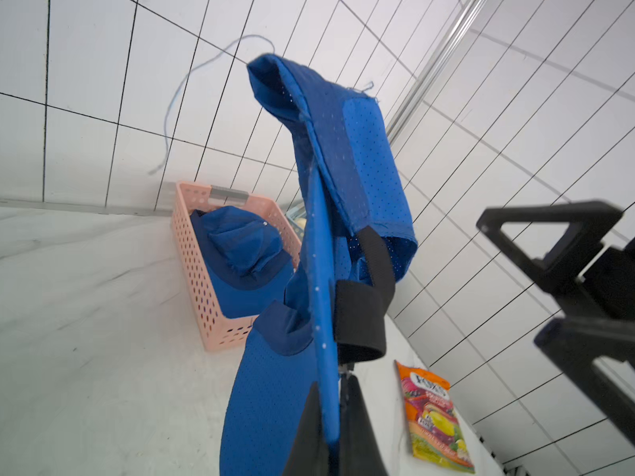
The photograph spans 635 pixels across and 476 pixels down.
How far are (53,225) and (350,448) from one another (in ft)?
1.666

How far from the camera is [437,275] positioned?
65.7cm

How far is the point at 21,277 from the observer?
1.057ft

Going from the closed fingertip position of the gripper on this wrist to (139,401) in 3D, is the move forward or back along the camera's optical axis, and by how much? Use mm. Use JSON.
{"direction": "forward", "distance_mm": 204}

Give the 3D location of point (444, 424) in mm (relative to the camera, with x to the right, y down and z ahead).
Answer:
(227, 312, 471)

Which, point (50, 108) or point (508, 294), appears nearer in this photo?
point (50, 108)

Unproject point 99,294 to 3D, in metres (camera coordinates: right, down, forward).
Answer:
(-0.285, 0.070, 0.355)

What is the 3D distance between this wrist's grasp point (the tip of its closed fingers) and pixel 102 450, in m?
0.298

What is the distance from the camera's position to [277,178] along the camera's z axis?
674 millimetres

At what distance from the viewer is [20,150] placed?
1.192ft

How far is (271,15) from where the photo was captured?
16.73 inches

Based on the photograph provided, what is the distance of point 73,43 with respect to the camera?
326 mm

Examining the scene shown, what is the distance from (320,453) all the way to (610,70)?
72.1 cm

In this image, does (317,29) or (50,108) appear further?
(317,29)

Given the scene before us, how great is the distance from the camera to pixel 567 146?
493 millimetres

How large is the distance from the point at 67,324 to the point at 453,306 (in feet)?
2.270

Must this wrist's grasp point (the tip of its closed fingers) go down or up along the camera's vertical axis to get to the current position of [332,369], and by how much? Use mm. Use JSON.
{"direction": "up", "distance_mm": 19}

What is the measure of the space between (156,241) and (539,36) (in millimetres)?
816

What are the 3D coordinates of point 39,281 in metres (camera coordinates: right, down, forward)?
(-0.337, 0.049, 0.329)

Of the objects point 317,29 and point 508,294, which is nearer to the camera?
point 317,29

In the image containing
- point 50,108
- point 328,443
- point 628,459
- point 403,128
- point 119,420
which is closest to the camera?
point 328,443

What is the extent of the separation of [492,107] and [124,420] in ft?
2.608

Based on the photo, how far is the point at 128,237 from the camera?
17.32 inches

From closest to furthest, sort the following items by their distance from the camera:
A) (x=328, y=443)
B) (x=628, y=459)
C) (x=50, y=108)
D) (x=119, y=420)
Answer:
(x=328, y=443), (x=119, y=420), (x=50, y=108), (x=628, y=459)

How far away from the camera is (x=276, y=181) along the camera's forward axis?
26.69 inches

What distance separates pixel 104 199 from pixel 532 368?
85.3 centimetres

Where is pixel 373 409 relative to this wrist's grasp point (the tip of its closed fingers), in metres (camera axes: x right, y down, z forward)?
(0.093, 0.223, 0.356)
